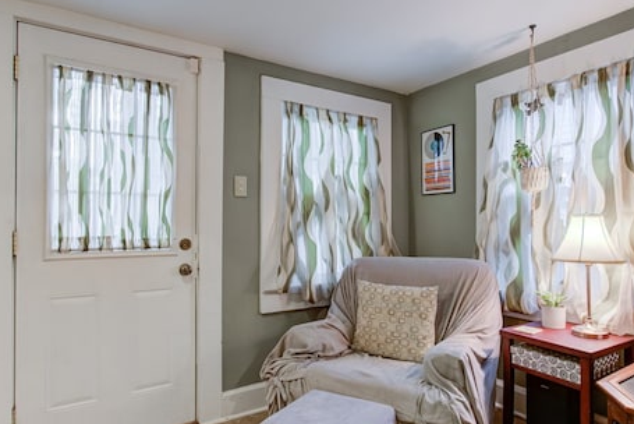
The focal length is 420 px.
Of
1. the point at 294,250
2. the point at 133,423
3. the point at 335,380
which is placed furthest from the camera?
the point at 294,250

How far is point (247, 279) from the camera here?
2.71 m

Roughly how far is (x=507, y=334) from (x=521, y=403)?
676mm

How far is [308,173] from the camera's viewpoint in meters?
2.90

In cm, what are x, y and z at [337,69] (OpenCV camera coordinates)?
(15, -98, 289)

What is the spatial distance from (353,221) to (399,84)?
1.11 metres

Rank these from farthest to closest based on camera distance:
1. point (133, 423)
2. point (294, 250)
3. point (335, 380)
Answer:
point (294, 250) > point (133, 423) > point (335, 380)

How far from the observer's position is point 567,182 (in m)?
2.26

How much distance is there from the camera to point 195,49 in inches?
99.2

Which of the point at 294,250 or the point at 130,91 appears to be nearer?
the point at 130,91

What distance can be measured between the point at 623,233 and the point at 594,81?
2.66 feet

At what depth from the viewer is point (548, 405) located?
6.54 ft

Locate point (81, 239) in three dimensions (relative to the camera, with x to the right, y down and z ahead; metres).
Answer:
(-1.20, 0.14, 2.24)

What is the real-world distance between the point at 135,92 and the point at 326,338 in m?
1.72

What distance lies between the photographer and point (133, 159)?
2369 millimetres

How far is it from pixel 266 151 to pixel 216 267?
80cm

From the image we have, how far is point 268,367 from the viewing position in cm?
221

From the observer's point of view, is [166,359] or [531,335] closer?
[531,335]

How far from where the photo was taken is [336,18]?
2184mm

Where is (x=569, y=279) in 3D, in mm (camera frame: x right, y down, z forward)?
(1381, 368, 2229)

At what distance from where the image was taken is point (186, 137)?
2.51 m

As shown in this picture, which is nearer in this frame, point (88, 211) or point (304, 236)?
point (88, 211)

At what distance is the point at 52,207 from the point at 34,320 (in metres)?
0.55
